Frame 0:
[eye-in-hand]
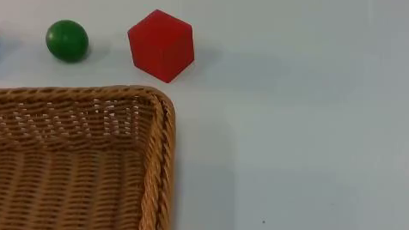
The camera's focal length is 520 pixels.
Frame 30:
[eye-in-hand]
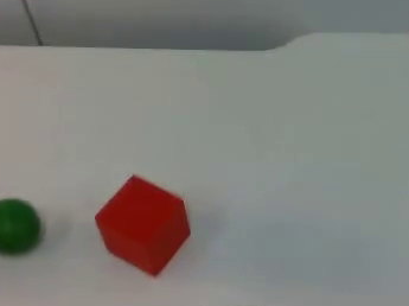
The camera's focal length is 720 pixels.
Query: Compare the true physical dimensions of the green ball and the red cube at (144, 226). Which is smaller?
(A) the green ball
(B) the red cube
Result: A
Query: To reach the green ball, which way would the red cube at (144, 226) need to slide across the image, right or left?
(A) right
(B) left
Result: B
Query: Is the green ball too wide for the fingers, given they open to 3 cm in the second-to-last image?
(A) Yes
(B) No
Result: A
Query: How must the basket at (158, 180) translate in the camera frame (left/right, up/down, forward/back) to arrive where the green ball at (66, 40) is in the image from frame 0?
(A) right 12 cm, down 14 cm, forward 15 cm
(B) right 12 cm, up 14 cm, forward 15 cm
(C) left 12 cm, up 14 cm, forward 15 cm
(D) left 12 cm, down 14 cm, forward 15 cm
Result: C
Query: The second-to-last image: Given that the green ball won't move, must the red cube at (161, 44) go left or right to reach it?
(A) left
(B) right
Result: A
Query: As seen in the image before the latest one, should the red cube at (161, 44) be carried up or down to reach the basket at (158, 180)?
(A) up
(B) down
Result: B
